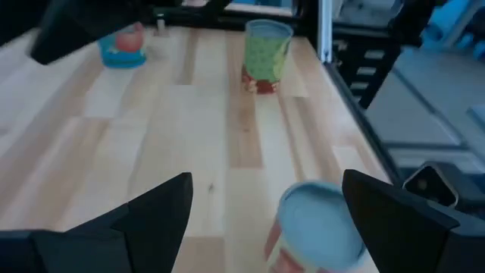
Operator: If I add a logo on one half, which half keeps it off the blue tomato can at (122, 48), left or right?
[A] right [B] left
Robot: [A]
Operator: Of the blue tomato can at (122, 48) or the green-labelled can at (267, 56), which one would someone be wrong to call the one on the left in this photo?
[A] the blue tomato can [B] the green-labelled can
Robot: [B]
